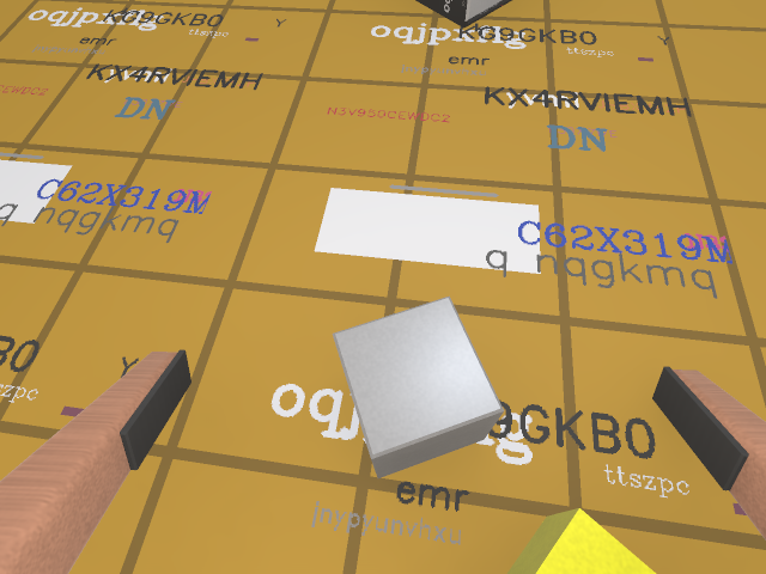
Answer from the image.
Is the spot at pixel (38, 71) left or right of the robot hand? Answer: Left.
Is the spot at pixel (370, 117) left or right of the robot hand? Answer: Left.
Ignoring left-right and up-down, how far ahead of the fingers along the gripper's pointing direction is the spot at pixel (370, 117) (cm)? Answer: 8.6 centimeters.
